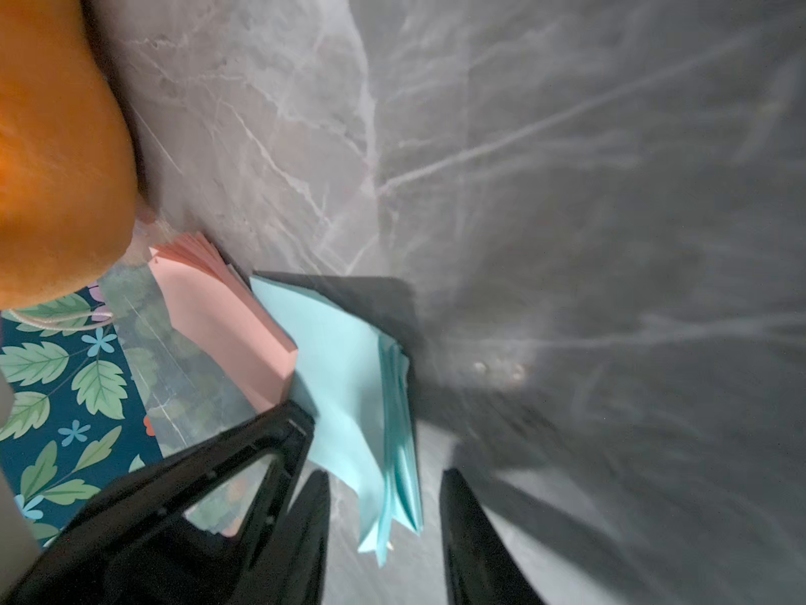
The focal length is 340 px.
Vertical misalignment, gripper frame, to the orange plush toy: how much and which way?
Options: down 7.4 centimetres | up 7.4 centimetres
up 7.4 centimetres
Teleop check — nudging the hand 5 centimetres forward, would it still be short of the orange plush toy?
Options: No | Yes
Yes
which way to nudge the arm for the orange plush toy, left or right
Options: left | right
left
